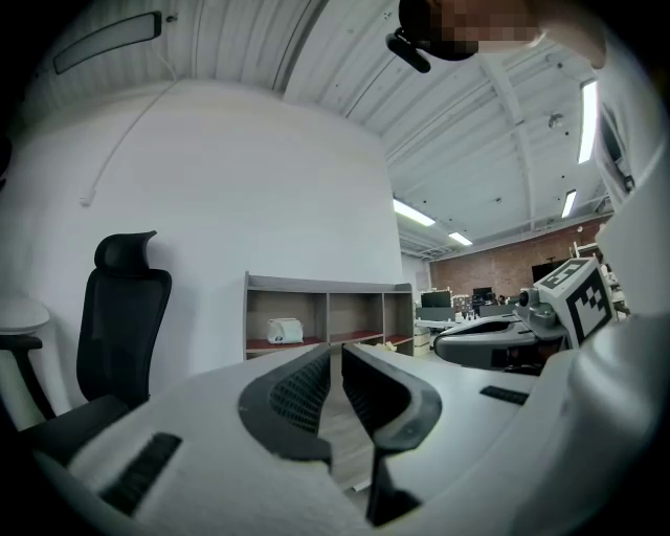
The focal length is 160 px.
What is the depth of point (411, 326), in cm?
84.4
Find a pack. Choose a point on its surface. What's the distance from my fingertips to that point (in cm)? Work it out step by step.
Where the fingertips would meet: pixel (346, 340), depth ≈ 11.0 cm
Pack: pixel (281, 331), depth ≈ 53.9 cm
Ahead = object depth - fingertip depth = 53.9 - 11.0 = 42.9 cm
Right of the fingertips ≈ -20.7 cm
Down from the fingertips ≈ 18.0 cm
Distance = √(ahead² + right² + down²) = √(42.9² + (-20.7)² + 18.0²) = 50.9 cm
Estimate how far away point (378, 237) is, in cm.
100.6
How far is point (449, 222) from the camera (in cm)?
311.2
